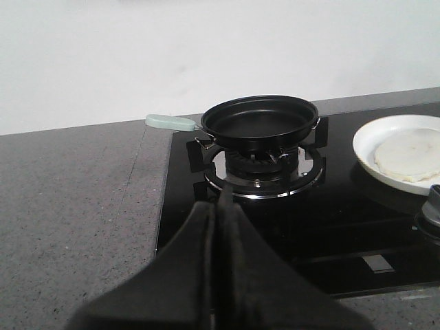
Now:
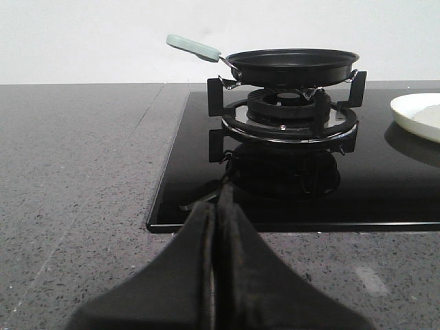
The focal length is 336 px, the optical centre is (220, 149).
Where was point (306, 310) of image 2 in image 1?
on the gripper
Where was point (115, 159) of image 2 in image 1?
[112, 233]
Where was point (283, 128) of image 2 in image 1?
[257, 183]
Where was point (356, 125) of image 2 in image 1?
[323, 167]
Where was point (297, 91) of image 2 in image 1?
[266, 153]
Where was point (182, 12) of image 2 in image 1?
[157, 55]
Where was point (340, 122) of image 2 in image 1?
[309, 166]
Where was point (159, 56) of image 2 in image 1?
[140, 95]
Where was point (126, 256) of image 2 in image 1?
out of view
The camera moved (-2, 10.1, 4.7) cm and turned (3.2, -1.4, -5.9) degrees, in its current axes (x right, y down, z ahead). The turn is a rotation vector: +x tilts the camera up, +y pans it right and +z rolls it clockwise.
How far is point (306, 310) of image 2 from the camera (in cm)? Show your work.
In image 1: it moves with the camera, so can't triangulate
Estimated depth ~ 5.9 cm
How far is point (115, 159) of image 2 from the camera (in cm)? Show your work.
In image 1: (112, 233)
Lens distortion: small
With the camera's turn undone = (112, 233) rotated by (-3.2, 1.4, 5.9) degrees = (110, 241)
Disparity in y = 241 - 159 = 82 px
Pixels from centre = 241 - 149 = 92 px
Depth = (focal length * move down - pixels from centre * move ahead) / disparity = (336 * 10.1 - 92 * 4.7) / 82 = (3393.6 - 432.4) / 82 = 2961.2 / 82 = 36.1 cm
